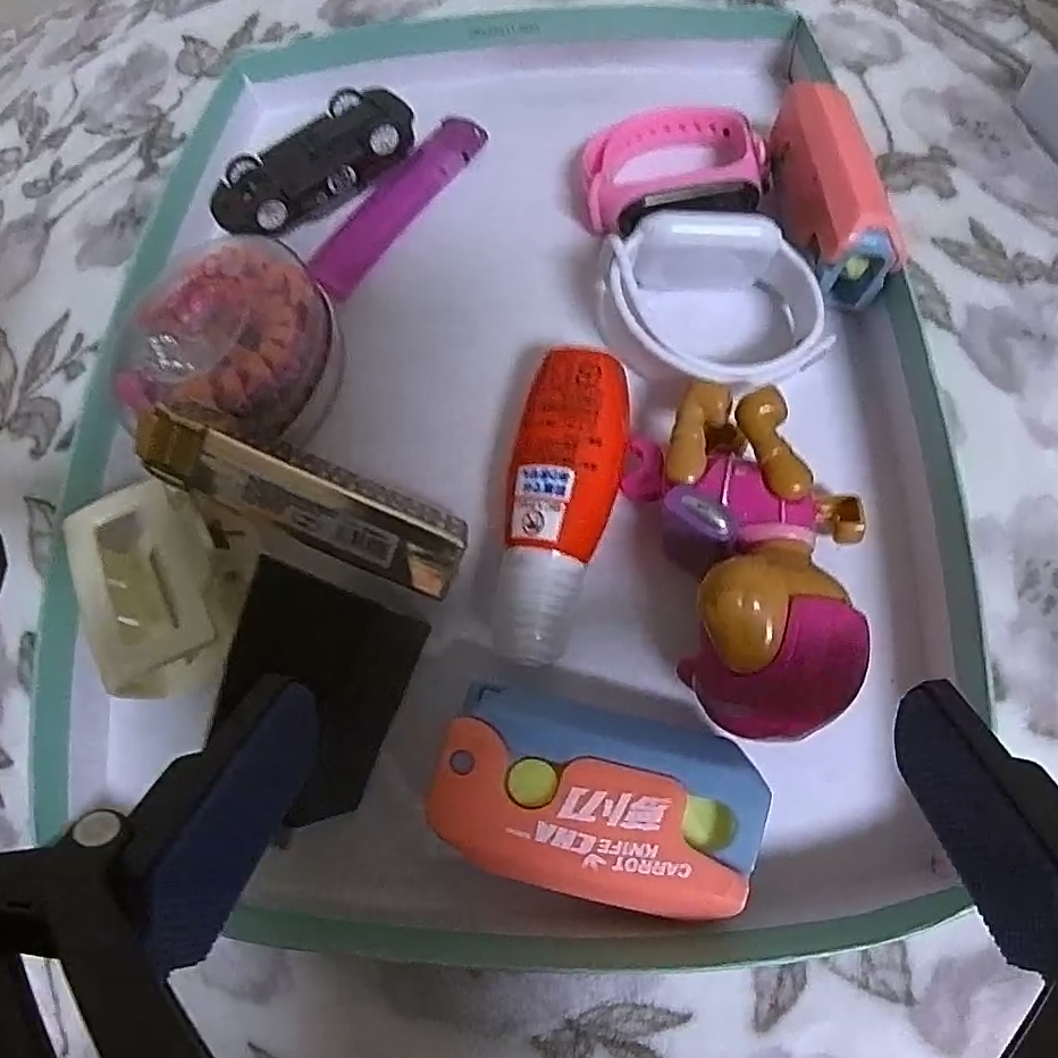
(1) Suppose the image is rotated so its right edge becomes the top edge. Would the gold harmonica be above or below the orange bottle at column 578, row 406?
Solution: below
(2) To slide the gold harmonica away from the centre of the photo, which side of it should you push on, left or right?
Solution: right
